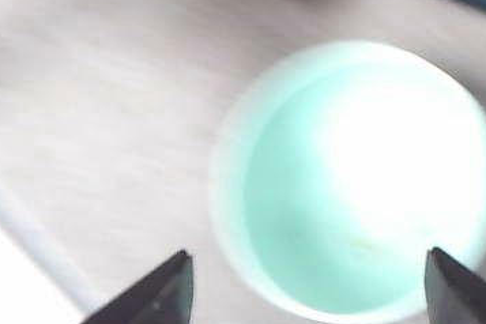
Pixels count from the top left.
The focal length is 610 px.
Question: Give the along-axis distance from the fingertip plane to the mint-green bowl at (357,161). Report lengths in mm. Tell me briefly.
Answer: About 188 mm, forward only.

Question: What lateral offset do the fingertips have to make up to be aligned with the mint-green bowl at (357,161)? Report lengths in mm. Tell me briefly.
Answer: Roughly 26 mm to the right.

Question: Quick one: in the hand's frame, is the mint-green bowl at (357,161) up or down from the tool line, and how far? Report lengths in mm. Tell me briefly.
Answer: You'd move 63 mm down.

